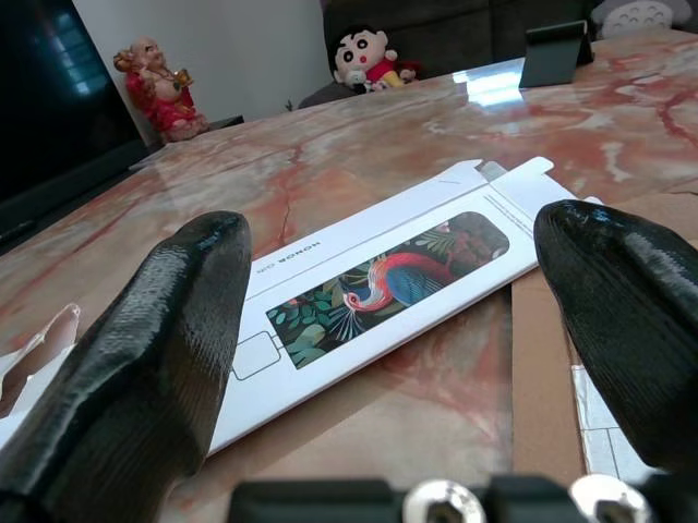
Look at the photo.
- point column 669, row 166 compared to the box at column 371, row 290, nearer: box at column 371, row 290
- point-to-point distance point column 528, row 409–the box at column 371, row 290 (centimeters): 9.2
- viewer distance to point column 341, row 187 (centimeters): 42.9
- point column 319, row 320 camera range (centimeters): 21.4
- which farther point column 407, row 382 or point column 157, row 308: point column 407, row 382
